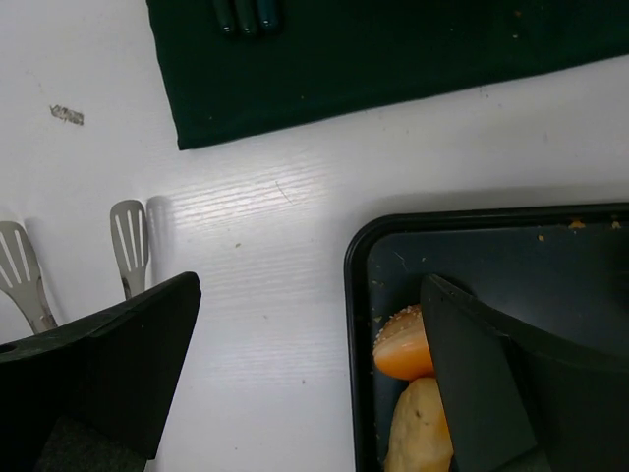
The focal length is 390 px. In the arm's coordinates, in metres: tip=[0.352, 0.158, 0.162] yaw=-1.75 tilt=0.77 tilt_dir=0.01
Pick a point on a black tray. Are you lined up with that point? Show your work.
Black tray: pixel (354, 296)
Spot straight below the gripper: (348, 239)
Gap right in the image ≈ 0.005 m
Gap up in the image ≈ -0.042 m
Image right, in the arm's axes = (cos(yaw), sin(yaw)) = (cos(-1.75), sin(-1.75)) = (-0.178, -0.984)
Image up, in the arm's axes = (-sin(yaw), cos(yaw)) = (0.984, -0.178)
Move = gap right × image right + gap up × image up = 0.005 × (-0.178, -0.984) + (-0.042) × (0.984, -0.178) = (-0.042, 0.003) m
New position = tip + move = (0.352, 0.158) + (-0.042, 0.003) = (0.310, 0.161) m
Length of the move = √((-0.042)² + 0.003²) = 0.042 m
Lined up (within 0.02 m)? 0.042 ≥ 0.02, so no
